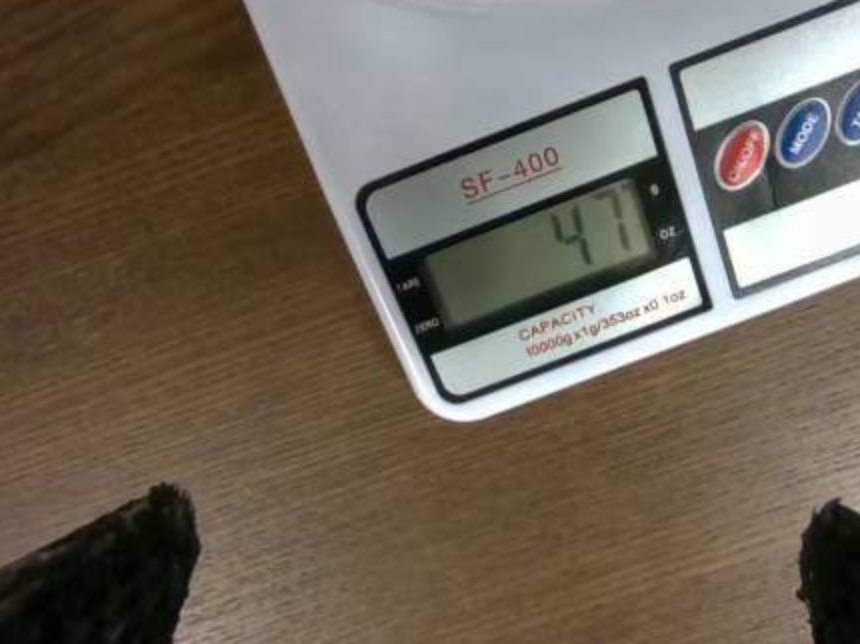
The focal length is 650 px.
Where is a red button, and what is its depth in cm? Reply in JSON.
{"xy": [743, 153], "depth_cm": 14.7}
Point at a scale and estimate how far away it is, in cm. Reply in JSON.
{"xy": [641, 135], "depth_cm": 14.5}
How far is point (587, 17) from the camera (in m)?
0.137
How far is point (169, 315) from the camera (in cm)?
17.0
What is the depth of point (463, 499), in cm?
17.9
